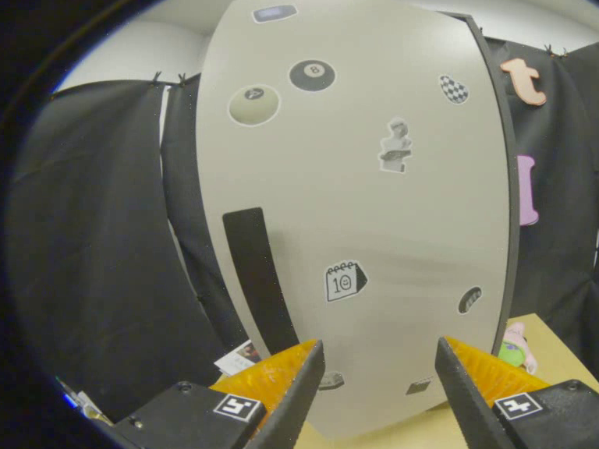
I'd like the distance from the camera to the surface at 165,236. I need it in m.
About 0.965 m from the camera.

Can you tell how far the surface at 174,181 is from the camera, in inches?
The camera is 39.1 in from the surface at 174,181.

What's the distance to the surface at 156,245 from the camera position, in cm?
The camera is 91.8 cm from the surface at 156,245.

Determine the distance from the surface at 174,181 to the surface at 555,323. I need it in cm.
Looks like 192.6 cm.

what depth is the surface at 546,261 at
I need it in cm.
Roughly 67.5 cm.

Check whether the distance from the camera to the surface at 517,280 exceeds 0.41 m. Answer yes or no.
Yes

